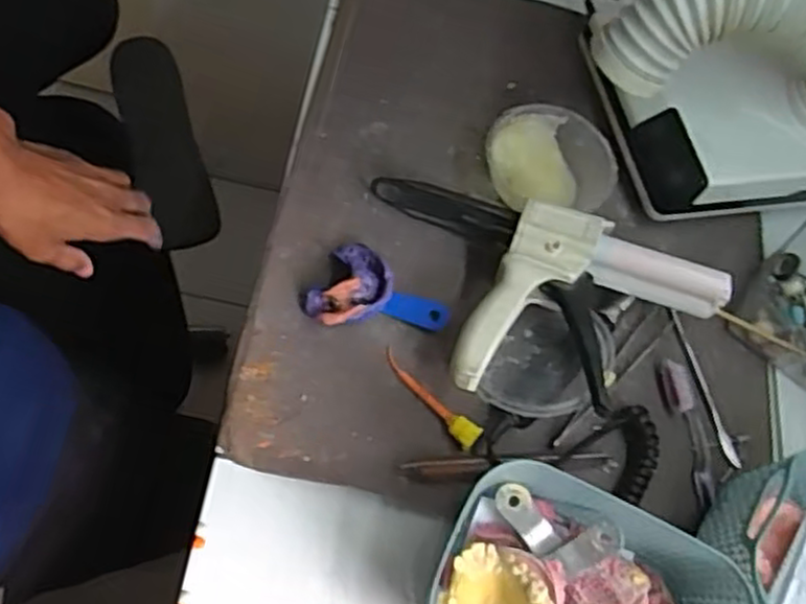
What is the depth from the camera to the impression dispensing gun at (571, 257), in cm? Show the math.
Opposite edges: (370, 186), (730, 300)
Physical size across the line of sight ≈ 26.8 cm
Size in the image = √((730 - 370)² + (300 - 186)²) = 378 px
Focal length ≈ 770 px
Distance from the camera = focal length × physical size / size in the image = 770 × 26.8 / 378 = 54.6 cm
